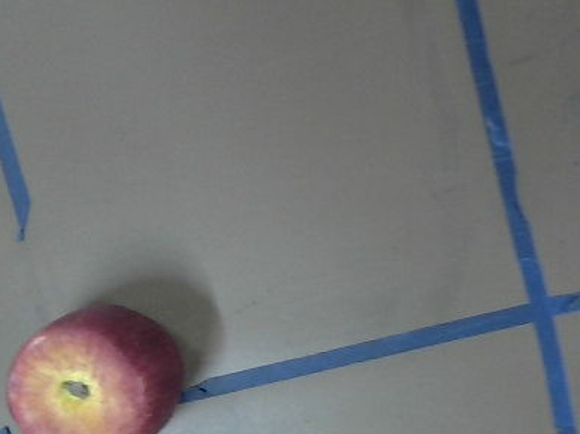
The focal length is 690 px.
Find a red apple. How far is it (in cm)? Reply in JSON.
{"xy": [94, 387], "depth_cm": 30.3}
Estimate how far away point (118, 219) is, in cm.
35.1
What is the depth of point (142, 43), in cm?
33.6
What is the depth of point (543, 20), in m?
0.32
